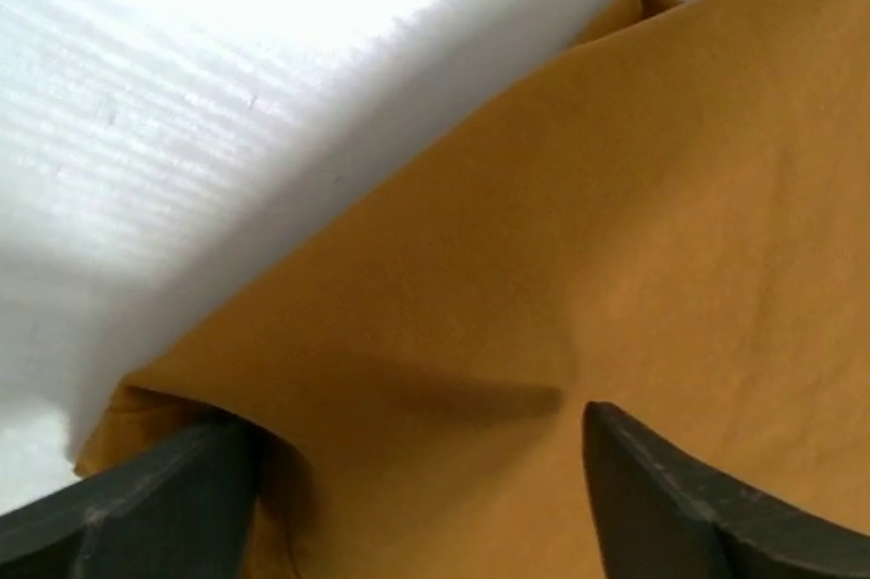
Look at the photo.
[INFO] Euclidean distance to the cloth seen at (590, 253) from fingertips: 4.8 centimetres
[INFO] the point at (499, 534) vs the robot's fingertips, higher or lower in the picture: lower
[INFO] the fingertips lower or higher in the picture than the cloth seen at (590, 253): lower
